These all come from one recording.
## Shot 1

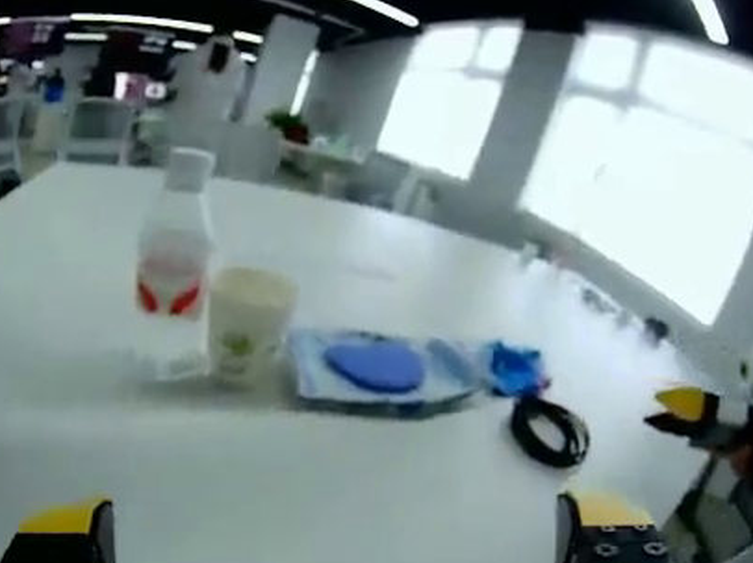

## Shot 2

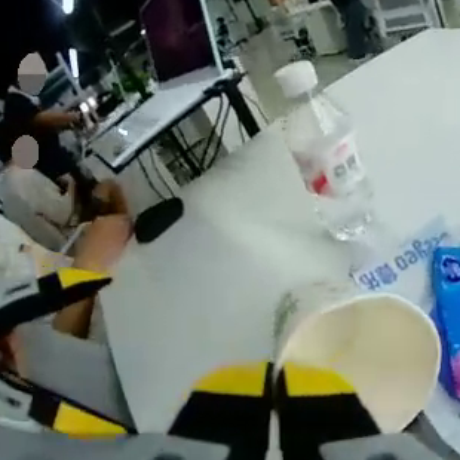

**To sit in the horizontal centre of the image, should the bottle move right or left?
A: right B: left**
B: left

